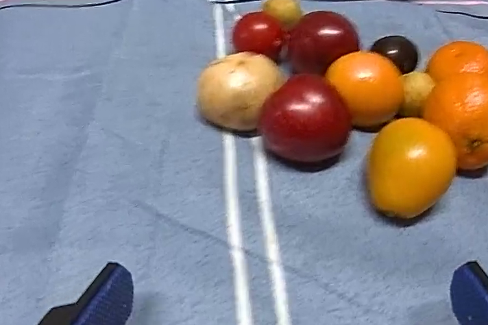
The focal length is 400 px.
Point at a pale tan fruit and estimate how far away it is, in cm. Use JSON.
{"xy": [239, 91], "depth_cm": 17.8}
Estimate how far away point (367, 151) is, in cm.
18.8
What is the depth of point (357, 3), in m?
0.292
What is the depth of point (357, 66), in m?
0.187
